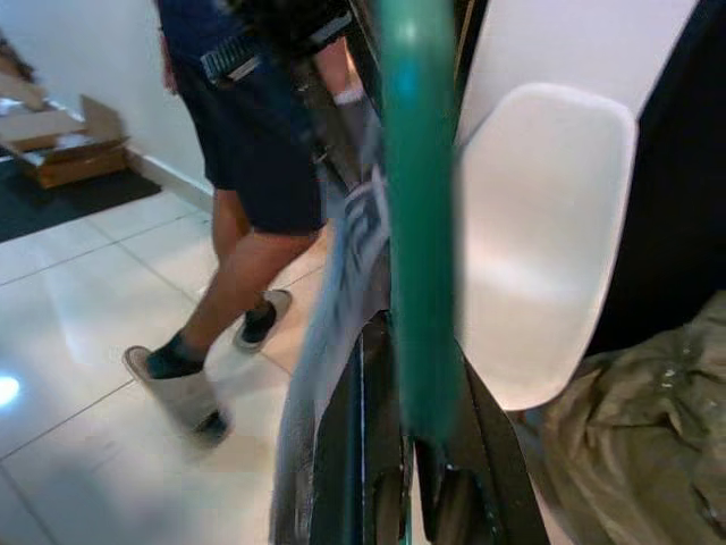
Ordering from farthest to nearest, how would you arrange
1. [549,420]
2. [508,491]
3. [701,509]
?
[549,420] > [701,509] > [508,491]

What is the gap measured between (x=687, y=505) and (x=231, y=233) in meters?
0.950

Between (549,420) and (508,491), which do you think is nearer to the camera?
(508,491)

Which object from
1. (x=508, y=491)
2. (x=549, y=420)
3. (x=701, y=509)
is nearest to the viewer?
(x=508, y=491)

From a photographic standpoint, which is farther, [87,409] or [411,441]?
[87,409]

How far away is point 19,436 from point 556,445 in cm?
111.3

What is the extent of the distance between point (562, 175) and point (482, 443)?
0.878 metres

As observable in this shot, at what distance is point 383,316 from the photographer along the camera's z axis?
10.0cm

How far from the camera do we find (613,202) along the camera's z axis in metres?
0.798

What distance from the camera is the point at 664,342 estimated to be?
0.886 metres

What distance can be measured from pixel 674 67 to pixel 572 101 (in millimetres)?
158

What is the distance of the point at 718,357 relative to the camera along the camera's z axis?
0.753 m

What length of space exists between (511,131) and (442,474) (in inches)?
35.65

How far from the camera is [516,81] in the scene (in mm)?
890

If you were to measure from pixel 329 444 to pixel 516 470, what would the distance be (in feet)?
0.095

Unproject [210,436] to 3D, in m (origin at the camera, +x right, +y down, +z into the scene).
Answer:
(-0.317, 0.363, 0.960)

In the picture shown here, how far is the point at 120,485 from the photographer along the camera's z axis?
35.27 inches

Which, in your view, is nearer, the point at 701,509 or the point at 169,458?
the point at 701,509

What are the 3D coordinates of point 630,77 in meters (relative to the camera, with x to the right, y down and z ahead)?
(0.469, -0.324, 0.790)

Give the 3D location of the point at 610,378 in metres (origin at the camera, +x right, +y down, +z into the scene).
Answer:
(0.499, 0.229, 0.905)

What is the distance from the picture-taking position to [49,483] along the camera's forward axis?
886mm

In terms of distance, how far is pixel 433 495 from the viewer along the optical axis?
7.0 cm

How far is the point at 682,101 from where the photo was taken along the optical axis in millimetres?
787
